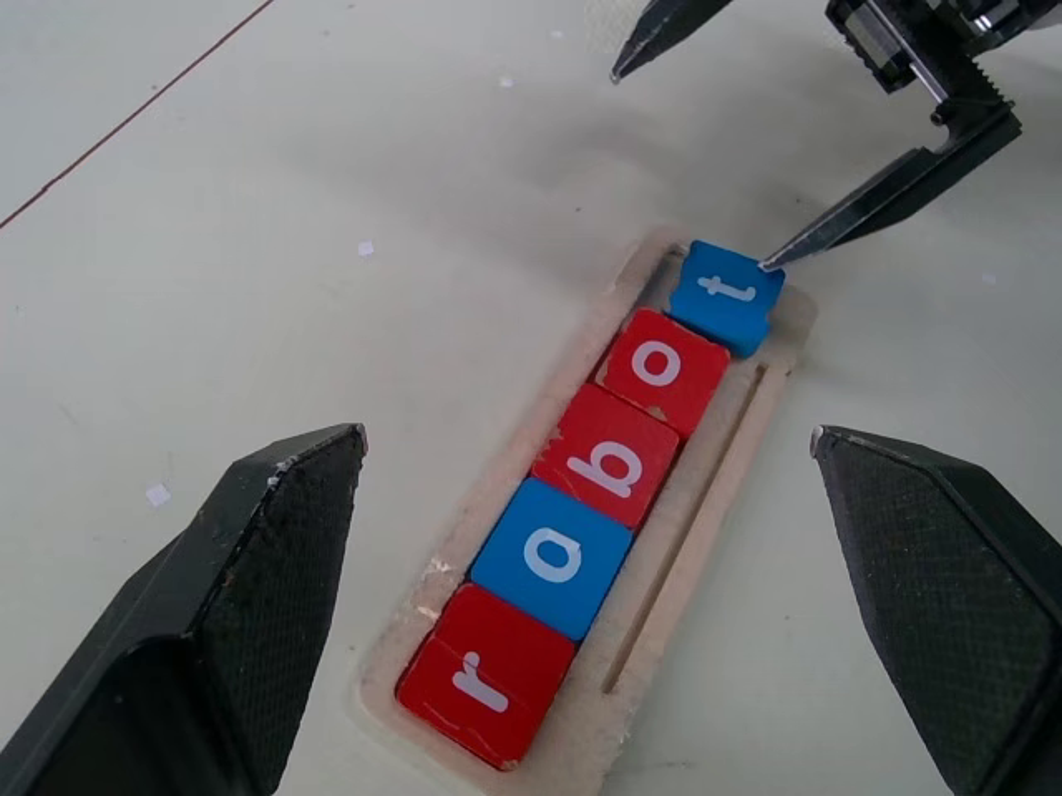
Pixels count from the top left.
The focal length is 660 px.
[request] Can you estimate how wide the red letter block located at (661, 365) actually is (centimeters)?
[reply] approximately 3.0 cm
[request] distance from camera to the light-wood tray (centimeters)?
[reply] approximately 14.5 cm
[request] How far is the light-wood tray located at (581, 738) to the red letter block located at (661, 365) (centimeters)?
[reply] approximately 9.7 cm
